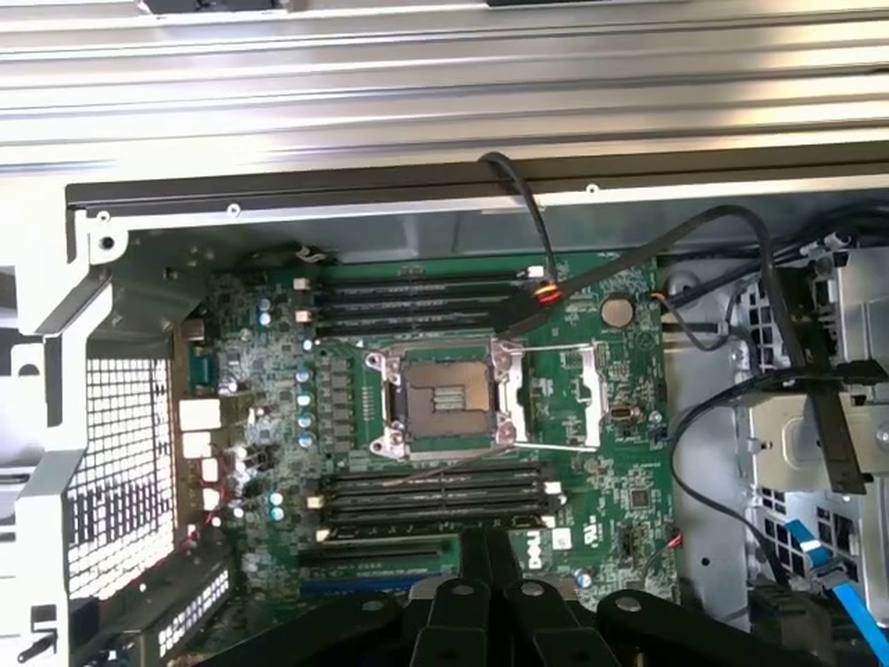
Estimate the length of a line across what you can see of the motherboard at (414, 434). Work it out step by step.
True span ~ 28.6 cm
Edge pixels: (225, 440), (664, 428)
Span in pixels = sqrt((664 - 225)**2 + (440 - 428)**2) = 439 px
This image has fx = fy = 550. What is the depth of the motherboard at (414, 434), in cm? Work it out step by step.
Distance from the camera = focal length * true span / span in pixels = 550 * 28.6 / 439 = 35.8 cm
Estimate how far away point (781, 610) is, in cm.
28.1
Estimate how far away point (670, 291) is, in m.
0.38
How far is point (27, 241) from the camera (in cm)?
20.7
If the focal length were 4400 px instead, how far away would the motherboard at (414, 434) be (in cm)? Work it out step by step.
Distance from the camera = focal length * true span / span in pixels = 4400 * 28.6 / 439 = 286.7 cm
